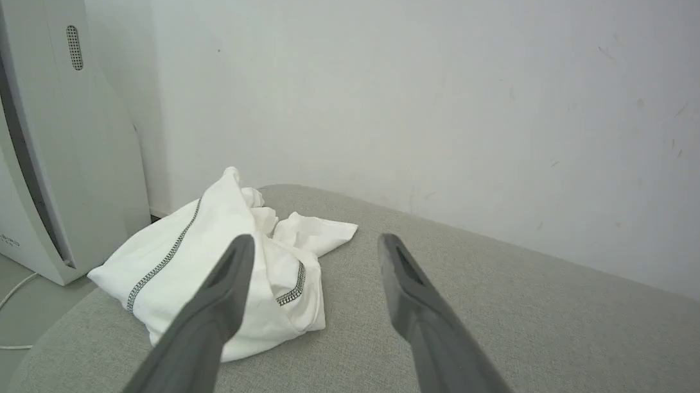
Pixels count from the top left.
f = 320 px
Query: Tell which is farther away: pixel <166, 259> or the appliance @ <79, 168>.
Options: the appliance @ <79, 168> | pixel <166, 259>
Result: the appliance @ <79, 168>
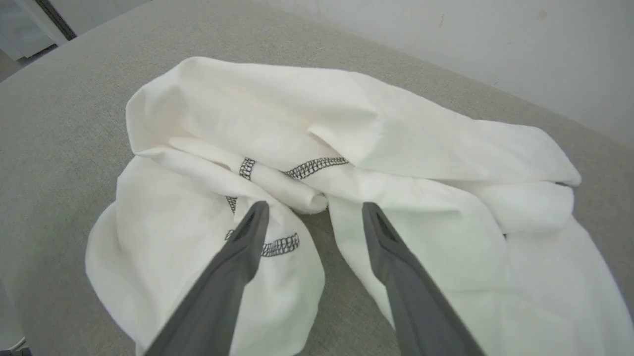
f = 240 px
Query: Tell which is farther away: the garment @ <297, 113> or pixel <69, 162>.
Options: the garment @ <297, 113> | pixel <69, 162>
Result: pixel <69, 162>
